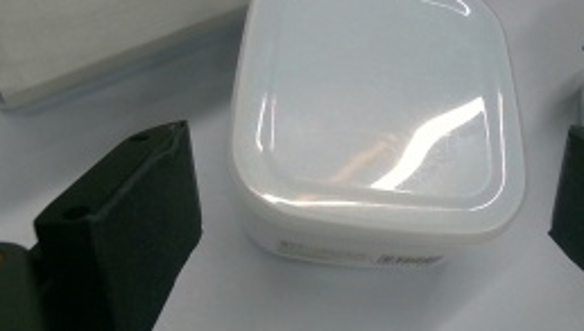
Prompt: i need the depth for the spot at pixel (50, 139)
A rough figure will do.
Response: Looks like 0.24 m.

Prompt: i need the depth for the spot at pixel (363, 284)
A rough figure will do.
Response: Looks like 0.22 m.

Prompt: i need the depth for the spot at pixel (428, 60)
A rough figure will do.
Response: Looks like 0.20 m.

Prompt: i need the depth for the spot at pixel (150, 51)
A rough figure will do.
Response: Looks like 0.25 m.

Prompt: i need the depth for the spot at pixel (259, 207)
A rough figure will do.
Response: Looks like 0.17 m.

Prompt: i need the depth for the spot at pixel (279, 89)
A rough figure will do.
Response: Looks like 0.18 m.

